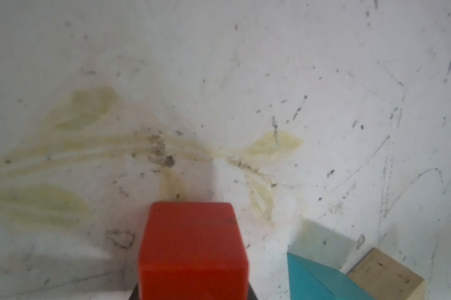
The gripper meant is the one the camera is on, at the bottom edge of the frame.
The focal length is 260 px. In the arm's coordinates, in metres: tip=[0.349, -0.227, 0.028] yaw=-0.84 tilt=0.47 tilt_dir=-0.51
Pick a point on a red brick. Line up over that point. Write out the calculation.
Red brick: pixel (194, 271)
Spot straight below the gripper: (192, 292)
Error right in the image ≈ -0.009 m
Error up in the image ≈ 0.028 m
Image right, in the arm's axes = (cos(yaw), sin(yaw)) = (cos(-0.84), sin(-0.84)) = (0.667, -0.745)
Image up, in the arm's axes = (-sin(yaw), cos(yaw)) = (0.745, 0.667)
Move = error right * image right + error up * image up = -0.009 * (0.667, -0.745) + 0.028 * (0.745, 0.667) = (0.015, 0.025) m
Target = tip + move = (0.349, -0.227) + (0.015, 0.025) = (0.364, -0.202) m
Length of the move = sqrt(0.015^2 + 0.025^2) = 0.029 m
Lined up already (within 0.02 m)? 0.029 >= 0.02, so no
